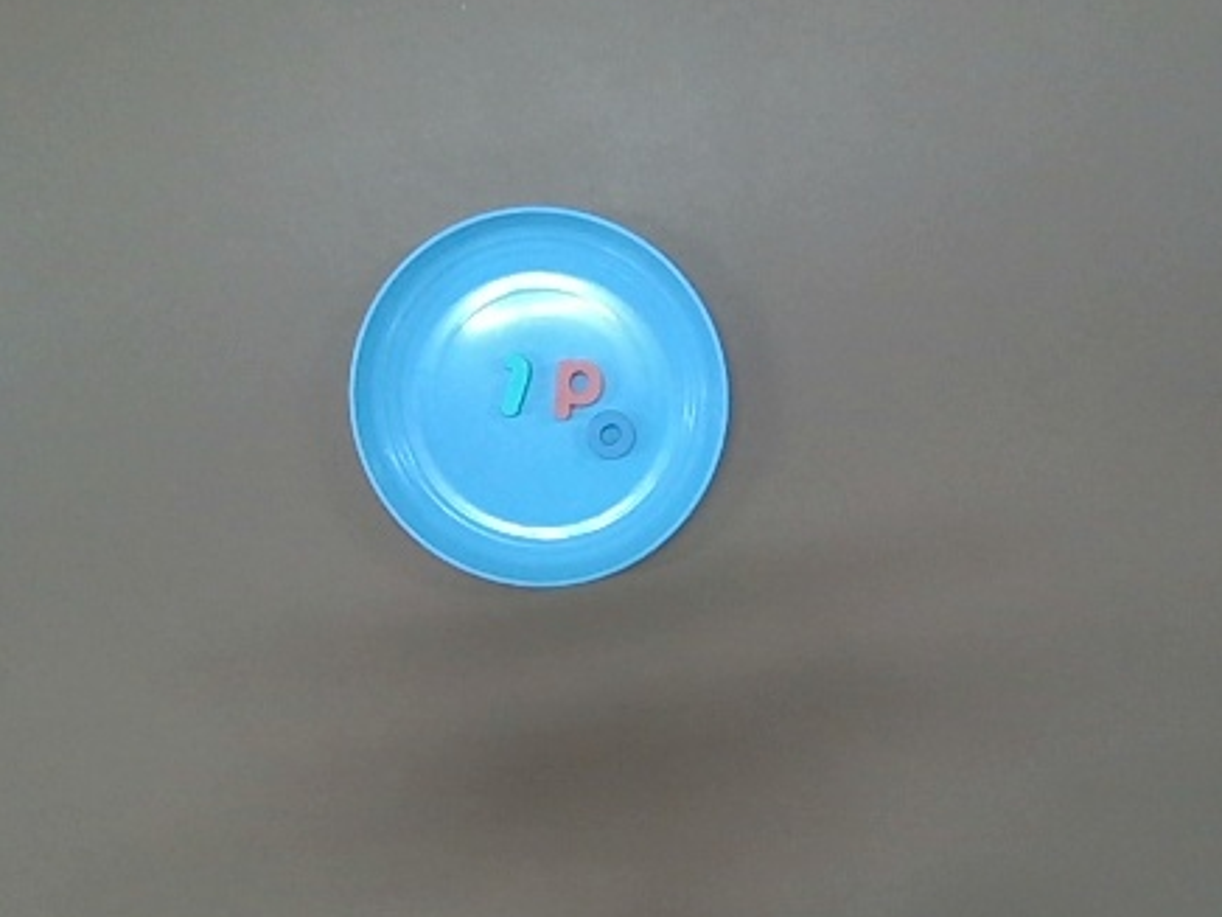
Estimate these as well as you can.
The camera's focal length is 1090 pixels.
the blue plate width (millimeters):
196
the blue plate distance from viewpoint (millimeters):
583
